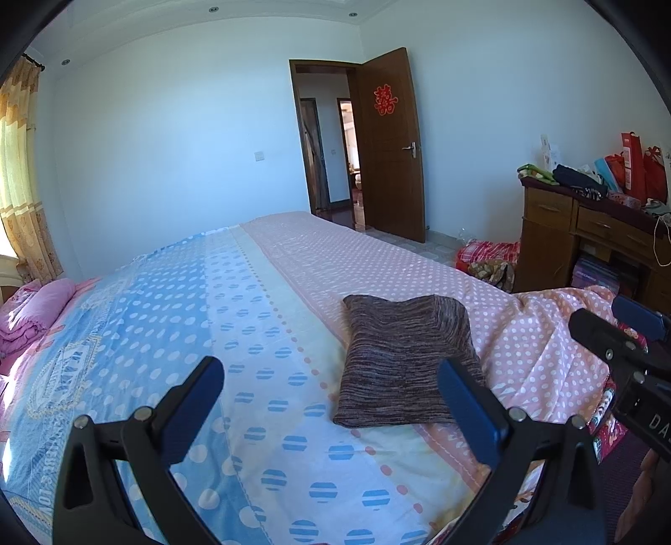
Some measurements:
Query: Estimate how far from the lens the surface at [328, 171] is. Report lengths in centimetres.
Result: 402 centimetres
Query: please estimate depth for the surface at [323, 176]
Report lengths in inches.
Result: 156 inches
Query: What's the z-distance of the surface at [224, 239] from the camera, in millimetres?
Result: 1168 millimetres
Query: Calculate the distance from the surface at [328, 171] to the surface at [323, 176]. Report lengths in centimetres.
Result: 16 centimetres
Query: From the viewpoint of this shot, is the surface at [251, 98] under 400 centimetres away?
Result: Yep
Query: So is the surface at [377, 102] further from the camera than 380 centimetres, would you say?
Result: Nope
